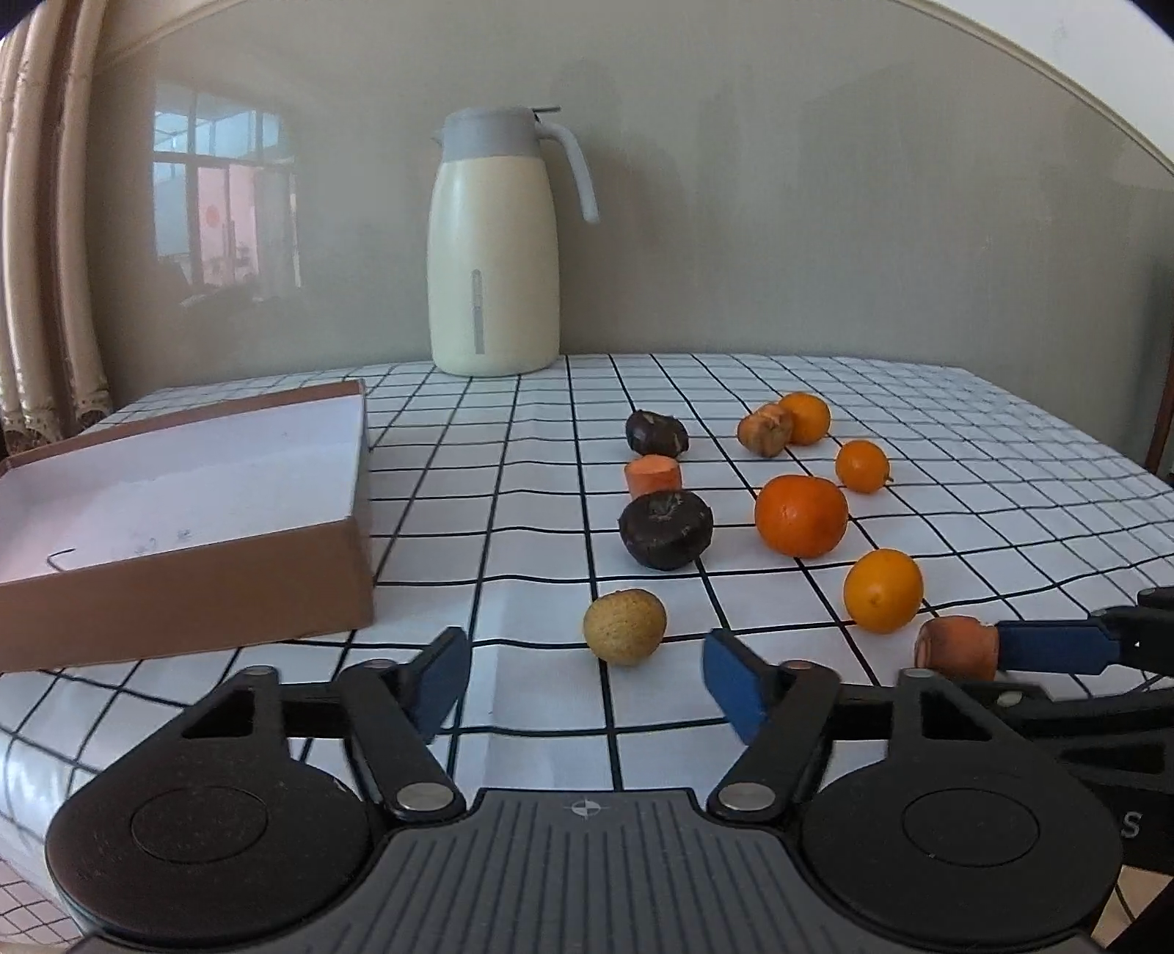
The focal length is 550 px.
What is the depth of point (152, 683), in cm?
15.4
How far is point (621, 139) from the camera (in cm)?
51.2
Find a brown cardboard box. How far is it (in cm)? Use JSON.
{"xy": [205, 528], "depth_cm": 25.0}
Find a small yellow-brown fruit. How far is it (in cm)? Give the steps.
Position in the image: (625, 624)
Edge pixels: (585, 638), (666, 617)
Size in pixels = √((666 - 585)² + (638 - 617)²) = 84 px
Real size ≈ 2.7 cm
Distance from the camera = focal length × real size / size in pixels = 550 × 2.7 / 84 = 17.7 cm
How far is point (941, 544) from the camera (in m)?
0.244
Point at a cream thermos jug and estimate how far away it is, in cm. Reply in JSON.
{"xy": [491, 223], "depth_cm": 44.7}
